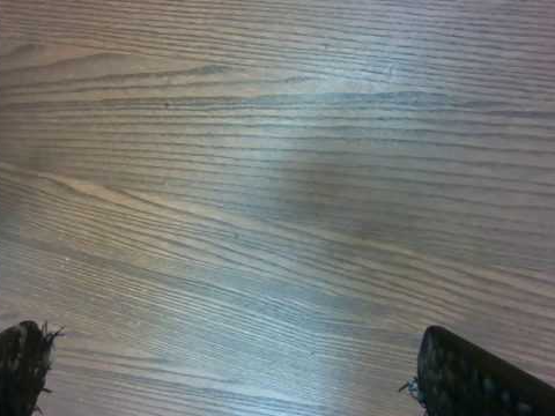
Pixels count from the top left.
- Kindly provide the distance between the surface at column 390, row 311 and the surface at column 12, row 240. (Unit: inches) A rough figure will do.
= 15
- What is the direct line distance between the surface at column 216, row 311 and the surface at column 453, row 180 (inches)? A rough figure will do.
= 9
- What depth does the camera see the surface at column 453, row 180 at (inches)? A rough figure will do.
= 12
